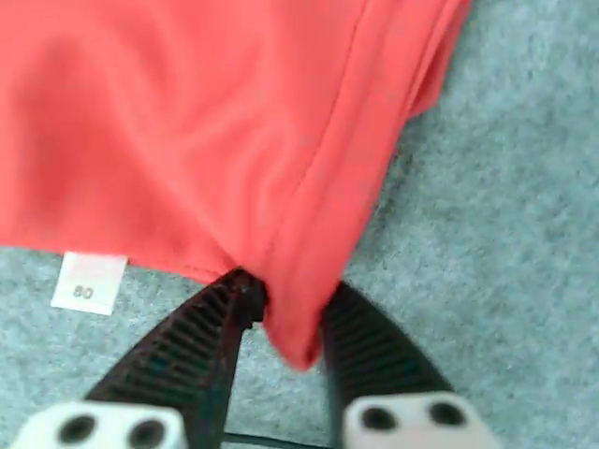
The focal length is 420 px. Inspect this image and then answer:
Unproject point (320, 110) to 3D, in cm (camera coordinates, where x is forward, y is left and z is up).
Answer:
(13.0, -0.8, 3.3)

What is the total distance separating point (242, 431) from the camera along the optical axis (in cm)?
19.3

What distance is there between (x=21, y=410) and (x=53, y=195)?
0.11 meters

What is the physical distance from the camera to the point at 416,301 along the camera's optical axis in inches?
6.69

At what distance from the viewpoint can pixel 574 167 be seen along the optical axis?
14.9 centimetres

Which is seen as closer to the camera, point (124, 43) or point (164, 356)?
point (164, 356)

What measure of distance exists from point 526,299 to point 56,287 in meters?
0.18

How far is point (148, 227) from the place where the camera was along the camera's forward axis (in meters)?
0.15

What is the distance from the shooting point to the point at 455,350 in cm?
17.9

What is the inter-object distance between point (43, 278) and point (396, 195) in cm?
13.7

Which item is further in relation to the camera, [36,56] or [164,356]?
[36,56]

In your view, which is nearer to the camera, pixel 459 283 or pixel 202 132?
pixel 202 132

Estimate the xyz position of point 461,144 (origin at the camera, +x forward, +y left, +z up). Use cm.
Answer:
(14.6, -5.7, 2.6)

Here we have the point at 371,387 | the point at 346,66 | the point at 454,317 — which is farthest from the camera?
the point at 454,317

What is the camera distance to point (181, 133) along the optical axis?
13.7 cm

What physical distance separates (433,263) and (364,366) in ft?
0.27

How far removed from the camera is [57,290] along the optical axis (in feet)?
0.54

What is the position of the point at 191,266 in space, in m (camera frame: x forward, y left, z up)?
(0.153, 0.037, -0.017)

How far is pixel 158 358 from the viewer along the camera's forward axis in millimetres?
92

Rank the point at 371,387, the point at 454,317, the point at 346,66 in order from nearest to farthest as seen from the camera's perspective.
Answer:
the point at 371,387 < the point at 346,66 < the point at 454,317

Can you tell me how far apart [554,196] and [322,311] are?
100 mm

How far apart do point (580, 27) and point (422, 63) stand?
0.05 meters

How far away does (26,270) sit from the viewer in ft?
0.53
